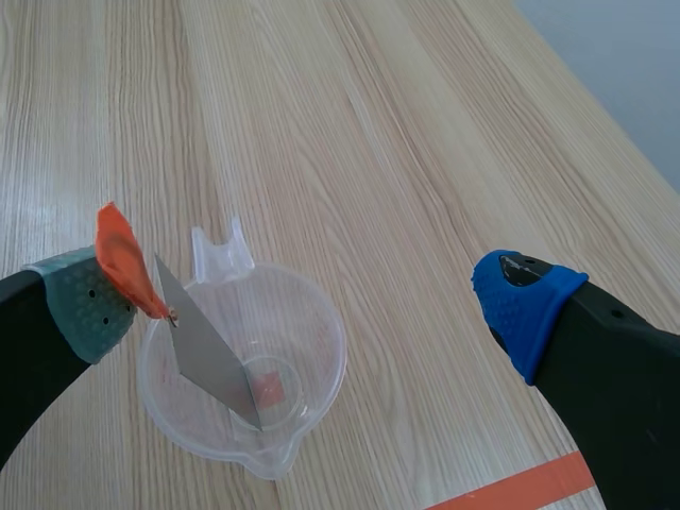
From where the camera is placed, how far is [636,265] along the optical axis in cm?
33.2

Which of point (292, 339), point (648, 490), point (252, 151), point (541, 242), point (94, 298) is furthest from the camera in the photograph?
point (252, 151)

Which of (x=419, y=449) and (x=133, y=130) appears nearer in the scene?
(x=419, y=449)

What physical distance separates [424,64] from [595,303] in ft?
1.388

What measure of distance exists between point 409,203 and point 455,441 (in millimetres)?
185

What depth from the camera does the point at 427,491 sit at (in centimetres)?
24.4

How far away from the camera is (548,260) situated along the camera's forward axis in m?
0.329

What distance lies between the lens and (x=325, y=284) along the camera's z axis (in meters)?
0.309

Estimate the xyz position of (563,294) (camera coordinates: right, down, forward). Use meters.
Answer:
(0.044, 0.008, 0.083)

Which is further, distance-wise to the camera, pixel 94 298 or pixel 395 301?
pixel 395 301

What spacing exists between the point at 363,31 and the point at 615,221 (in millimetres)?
327

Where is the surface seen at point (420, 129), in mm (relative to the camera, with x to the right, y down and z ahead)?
(70, -117, 394)

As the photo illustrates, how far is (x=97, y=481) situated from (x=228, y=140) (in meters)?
0.273

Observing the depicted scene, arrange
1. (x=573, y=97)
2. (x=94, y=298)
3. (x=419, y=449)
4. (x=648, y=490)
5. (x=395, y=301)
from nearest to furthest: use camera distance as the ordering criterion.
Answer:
(x=648, y=490), (x=94, y=298), (x=419, y=449), (x=395, y=301), (x=573, y=97)

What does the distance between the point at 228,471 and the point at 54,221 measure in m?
0.234

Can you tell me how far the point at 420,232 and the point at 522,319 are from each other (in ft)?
0.803

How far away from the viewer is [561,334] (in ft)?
0.280

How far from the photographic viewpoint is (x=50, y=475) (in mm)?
237

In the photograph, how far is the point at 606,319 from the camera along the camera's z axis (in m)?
0.075

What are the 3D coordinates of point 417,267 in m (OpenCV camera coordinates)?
(0.054, 0.011, 0.320)

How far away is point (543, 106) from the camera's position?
420mm

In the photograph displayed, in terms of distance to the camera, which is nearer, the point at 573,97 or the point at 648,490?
the point at 648,490

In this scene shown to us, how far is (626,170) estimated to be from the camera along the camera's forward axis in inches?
15.07
